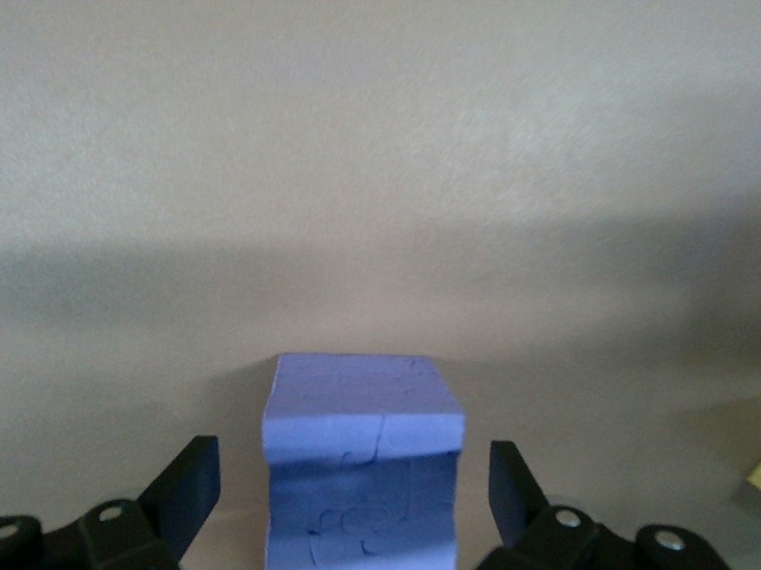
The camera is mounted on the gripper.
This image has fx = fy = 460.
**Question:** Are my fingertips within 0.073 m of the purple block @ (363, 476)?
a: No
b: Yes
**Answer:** b

